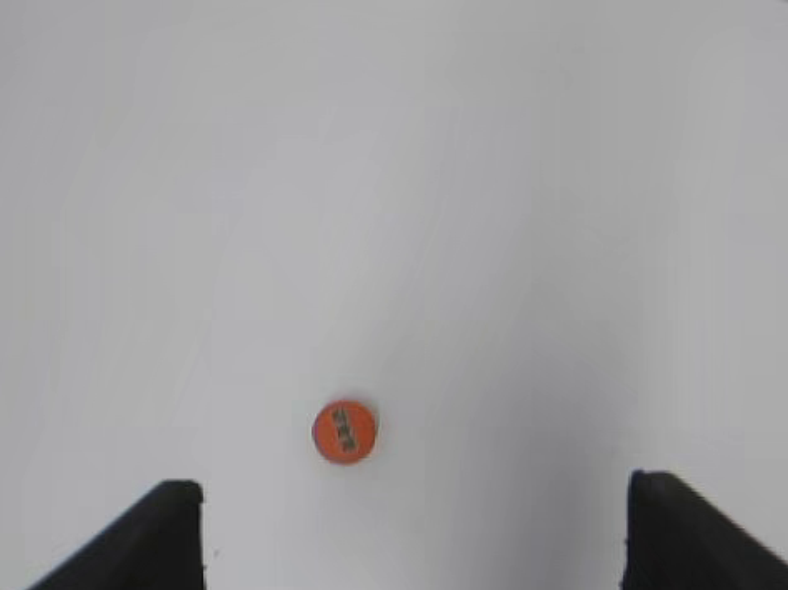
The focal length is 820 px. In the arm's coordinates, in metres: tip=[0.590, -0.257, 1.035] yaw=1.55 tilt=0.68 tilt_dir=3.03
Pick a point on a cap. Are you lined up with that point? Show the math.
Cap: at (344, 430)
Spot straight below the gripper: (370, 565)
Offset right in the image ≈ -0.013 m
Offset up in the image ≈ 0.060 m
Image right, in the arm's axes = (cos(yaw), sin(yaw)) = (cos(1.55), sin(1.55)) = (0.021, 1.000)
Image up, in the arm's axes = (-sin(yaw), cos(yaw)) = (-1.000, 0.021)
Move = offset right × image right + offset up × image up = -0.013 × (0.021, 1.000) + 0.060 × (-1.000, 0.021) = (-0.060, -0.012) m
New position = tip + move = (0.590, -0.257) + (-0.060, -0.012) = (0.530, -0.269) m
Length of the move = √((-0.060)² + (-0.012)²) = 0.061 m
Lined up (within 0.02 m)? 0.061 ≥ 0.02, so no
